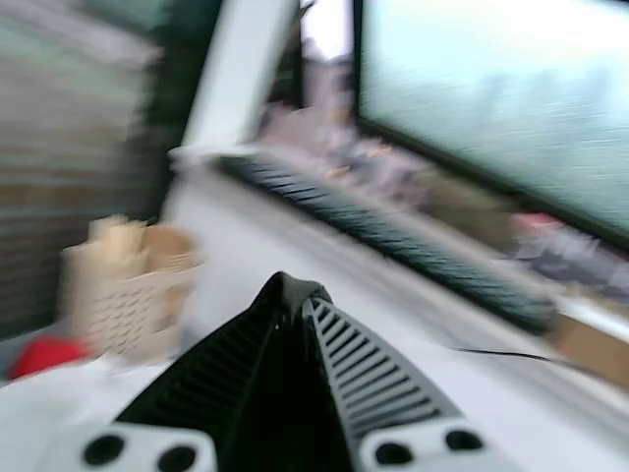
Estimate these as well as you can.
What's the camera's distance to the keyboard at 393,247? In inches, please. 23.7 in
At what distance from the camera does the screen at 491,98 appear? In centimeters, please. 58.8 cm
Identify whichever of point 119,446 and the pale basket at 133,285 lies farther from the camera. the pale basket at 133,285
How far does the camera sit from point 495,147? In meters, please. 0.621 m
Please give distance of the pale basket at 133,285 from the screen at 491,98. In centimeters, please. 51.8 cm
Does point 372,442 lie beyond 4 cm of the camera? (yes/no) yes
